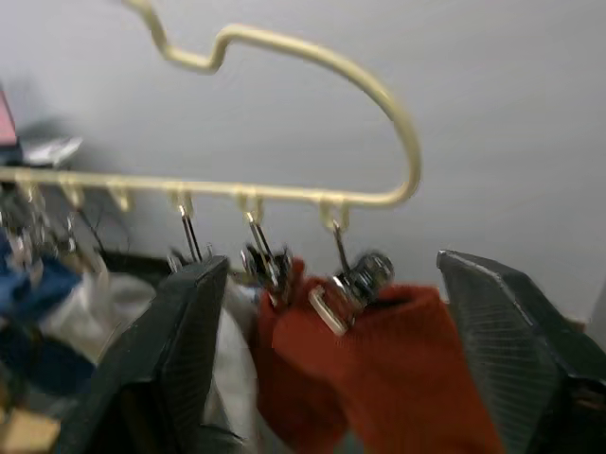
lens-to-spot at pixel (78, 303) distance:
0.232 m
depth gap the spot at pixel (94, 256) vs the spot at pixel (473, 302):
0.164 m
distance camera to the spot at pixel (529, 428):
0.067 m
